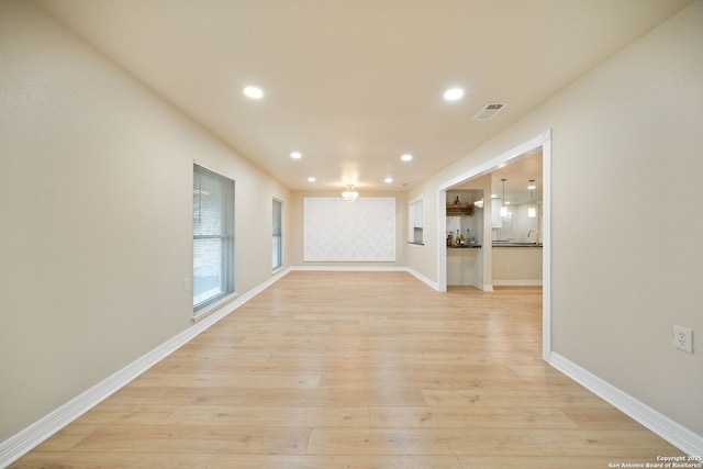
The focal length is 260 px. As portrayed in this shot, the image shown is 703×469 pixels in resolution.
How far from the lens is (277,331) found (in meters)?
3.16

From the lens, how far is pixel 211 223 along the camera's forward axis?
3.68m

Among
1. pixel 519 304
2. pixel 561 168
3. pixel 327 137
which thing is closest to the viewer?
pixel 561 168

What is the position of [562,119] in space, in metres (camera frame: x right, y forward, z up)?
(1.85, 2.25, 1.01)

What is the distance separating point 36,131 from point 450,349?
11.7 ft

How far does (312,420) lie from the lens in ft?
5.41

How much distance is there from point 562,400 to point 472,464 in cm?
104

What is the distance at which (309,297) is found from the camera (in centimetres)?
486

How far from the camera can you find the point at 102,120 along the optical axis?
1.86 metres

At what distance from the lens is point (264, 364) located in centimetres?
236

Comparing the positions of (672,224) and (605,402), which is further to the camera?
(605,402)

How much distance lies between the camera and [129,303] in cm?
211

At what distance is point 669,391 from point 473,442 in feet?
3.89

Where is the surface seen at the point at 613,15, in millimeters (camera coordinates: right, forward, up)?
(1514, 1479, 1263)

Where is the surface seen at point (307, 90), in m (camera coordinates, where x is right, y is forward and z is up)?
(-0.40, 2.27, 1.28)

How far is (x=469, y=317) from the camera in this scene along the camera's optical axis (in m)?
3.69

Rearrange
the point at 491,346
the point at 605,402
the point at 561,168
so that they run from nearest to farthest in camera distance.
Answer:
the point at 605,402
the point at 561,168
the point at 491,346

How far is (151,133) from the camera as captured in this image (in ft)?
7.64

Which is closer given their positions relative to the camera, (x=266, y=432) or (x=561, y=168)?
(x=266, y=432)

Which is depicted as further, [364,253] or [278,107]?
[364,253]

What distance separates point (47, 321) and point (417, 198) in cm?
679

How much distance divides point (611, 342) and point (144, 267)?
3753mm

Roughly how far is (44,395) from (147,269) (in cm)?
103
